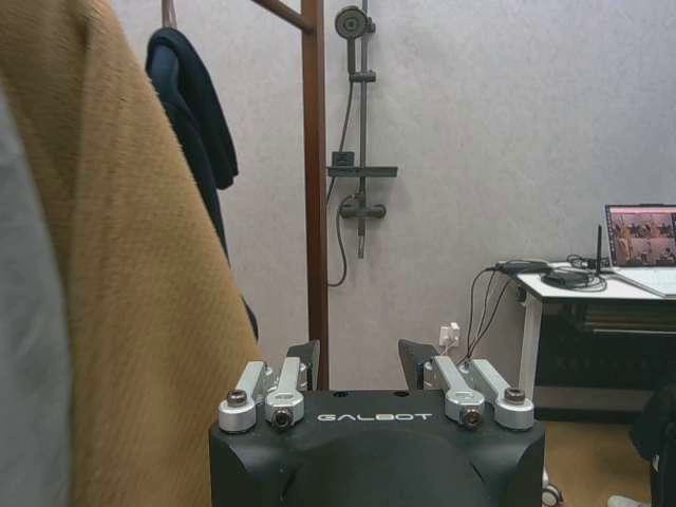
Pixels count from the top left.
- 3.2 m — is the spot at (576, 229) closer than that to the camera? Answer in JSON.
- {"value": true}
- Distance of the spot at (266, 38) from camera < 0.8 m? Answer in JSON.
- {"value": false}
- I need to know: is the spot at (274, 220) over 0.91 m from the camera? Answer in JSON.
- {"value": true}
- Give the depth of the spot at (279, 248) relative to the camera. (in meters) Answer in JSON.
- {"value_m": 1.85}
